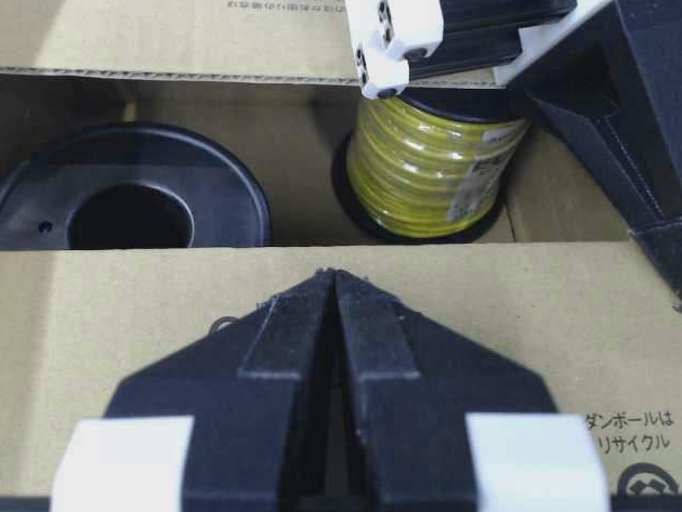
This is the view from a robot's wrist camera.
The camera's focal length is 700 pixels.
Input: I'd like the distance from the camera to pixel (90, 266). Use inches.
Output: approximately 6.5 in
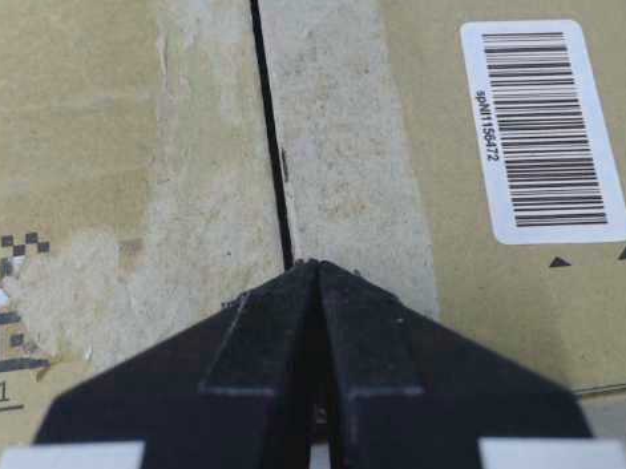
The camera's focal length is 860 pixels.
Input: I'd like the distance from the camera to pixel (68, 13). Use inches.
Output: approximately 7.8 in
